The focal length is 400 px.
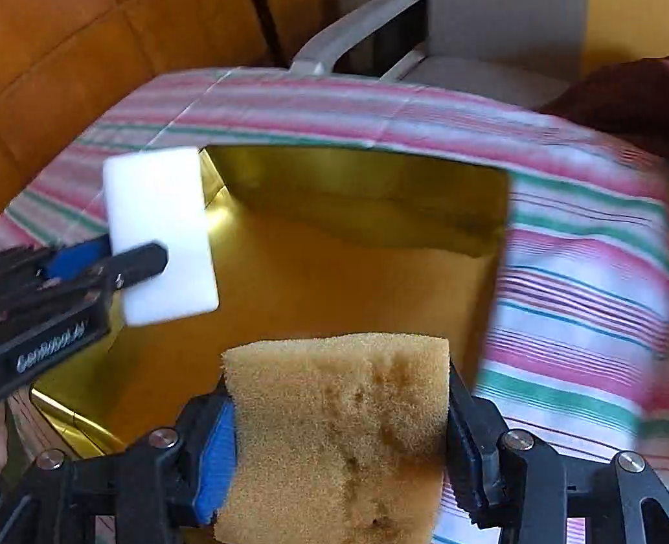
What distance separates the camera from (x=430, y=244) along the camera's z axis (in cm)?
28.6

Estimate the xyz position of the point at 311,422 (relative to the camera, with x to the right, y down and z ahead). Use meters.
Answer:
(-0.006, 0.038, 0.095)

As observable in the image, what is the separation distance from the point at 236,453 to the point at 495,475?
0.210ft

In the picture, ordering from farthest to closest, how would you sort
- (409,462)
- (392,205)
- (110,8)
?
(110,8) → (392,205) → (409,462)

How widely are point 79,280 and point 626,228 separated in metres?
0.352

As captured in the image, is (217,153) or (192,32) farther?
(192,32)

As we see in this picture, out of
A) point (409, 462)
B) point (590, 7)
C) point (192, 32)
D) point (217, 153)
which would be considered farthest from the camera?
point (192, 32)

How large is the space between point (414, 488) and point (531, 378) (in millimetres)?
155

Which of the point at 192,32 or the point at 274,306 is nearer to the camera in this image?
the point at 274,306

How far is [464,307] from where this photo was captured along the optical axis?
9.87 inches

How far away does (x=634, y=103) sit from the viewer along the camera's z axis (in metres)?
0.300

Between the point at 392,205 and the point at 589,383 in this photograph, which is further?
the point at 392,205

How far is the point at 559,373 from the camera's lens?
20.7cm

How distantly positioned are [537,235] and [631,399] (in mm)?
138

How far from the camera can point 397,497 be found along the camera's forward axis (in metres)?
0.090

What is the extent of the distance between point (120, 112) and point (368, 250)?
59.1 centimetres

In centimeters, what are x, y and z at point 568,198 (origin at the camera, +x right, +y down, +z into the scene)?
(19.1, -5.8, 28.1)

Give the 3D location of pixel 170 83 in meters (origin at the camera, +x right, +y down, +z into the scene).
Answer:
(-0.302, -0.341, 0.625)

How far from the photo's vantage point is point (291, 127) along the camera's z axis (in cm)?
42.6

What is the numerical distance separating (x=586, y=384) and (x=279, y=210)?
275mm

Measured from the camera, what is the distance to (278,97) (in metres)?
0.480

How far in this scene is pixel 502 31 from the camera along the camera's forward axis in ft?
2.340

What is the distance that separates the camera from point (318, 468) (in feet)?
0.307
